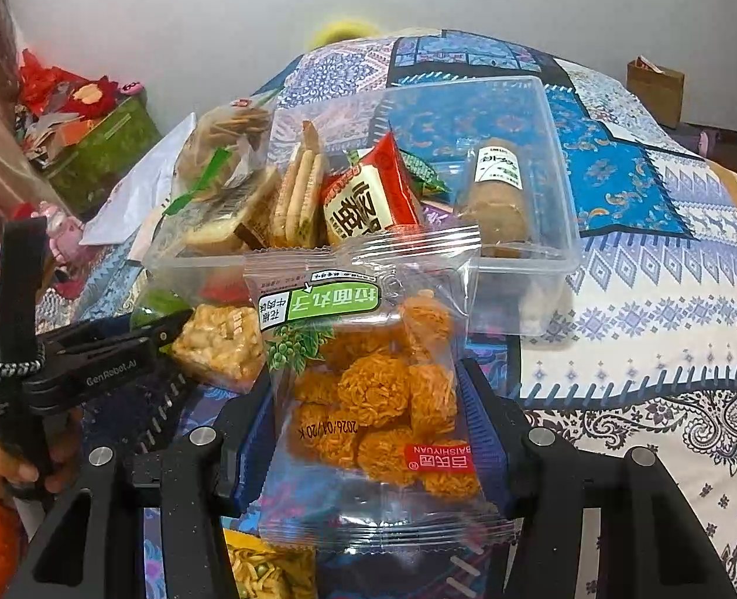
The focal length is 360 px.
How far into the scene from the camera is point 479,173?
0.176m

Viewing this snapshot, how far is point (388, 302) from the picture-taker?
0.100 metres

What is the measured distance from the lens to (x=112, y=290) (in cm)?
37.6

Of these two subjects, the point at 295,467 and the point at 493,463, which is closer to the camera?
the point at 493,463

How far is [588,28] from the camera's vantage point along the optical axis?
2.675 ft

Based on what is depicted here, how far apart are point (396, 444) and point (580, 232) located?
0.610 feet

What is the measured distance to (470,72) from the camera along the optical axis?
353 mm

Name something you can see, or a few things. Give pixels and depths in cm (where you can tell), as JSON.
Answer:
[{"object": "rice squares", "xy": [222, 340], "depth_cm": 19.5}, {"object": "box", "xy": [560, 254], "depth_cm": 12.4}, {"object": "brown paper bag", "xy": [655, 85]}, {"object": "yellow-green snack packet", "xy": [268, 576], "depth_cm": 11.1}]

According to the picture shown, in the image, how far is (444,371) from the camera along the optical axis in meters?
0.098

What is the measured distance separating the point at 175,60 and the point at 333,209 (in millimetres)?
1534

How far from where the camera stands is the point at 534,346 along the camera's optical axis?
0.175 m

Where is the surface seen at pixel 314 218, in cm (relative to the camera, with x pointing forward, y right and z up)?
(19.7, -3.0, 4.5)

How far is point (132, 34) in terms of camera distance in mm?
984

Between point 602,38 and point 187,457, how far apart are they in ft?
4.903

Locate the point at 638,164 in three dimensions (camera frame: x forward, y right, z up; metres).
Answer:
(0.225, 0.226, 0.109)

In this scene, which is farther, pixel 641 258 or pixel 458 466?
pixel 641 258

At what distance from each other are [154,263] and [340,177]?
13.2 cm

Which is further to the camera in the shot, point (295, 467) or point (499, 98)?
point (499, 98)
